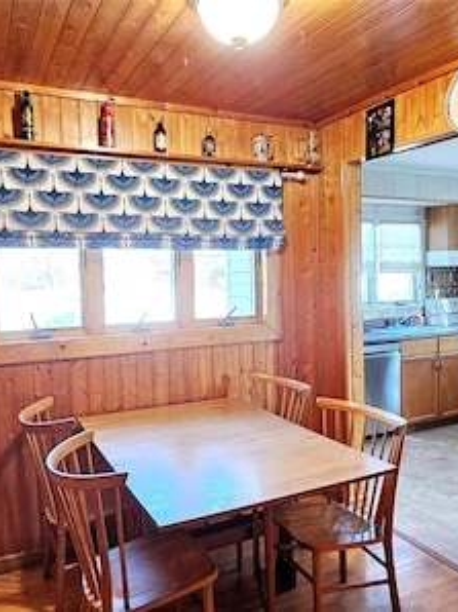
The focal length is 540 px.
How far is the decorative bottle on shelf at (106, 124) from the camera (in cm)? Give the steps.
Edges: (107, 101), (107, 148)
Physical span ≈ 23.5 cm
Span in pixels = 148 − 101 = 47 px
Distance from the camera = focal length × physical span / span in pixels = 540 × 23.5 / 47 = 270.0 cm
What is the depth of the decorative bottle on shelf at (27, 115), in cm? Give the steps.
Edges: (24, 90), (26, 140)
Physical span ≈ 23.6 cm
Span in pixels = √((26 − 24)² + (140 − 90)²) = 50 px
Distance from the camera = focal length × physical span / span in pixels = 540 × 23.6 / 50 = 254.9 cm
